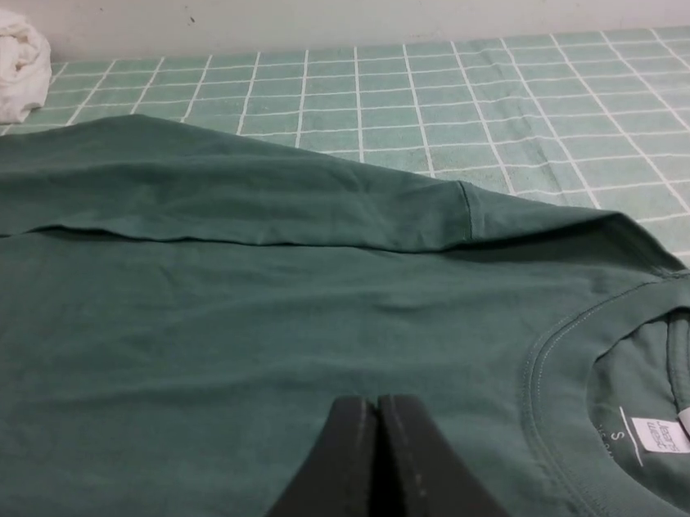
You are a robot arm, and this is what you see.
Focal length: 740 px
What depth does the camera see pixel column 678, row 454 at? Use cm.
29.8
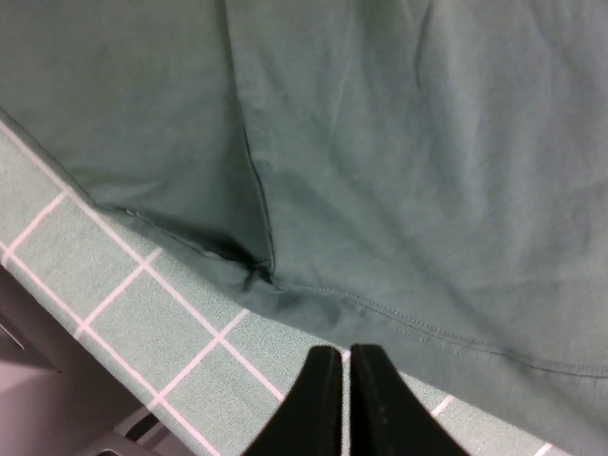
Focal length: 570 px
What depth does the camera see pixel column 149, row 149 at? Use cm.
27.2
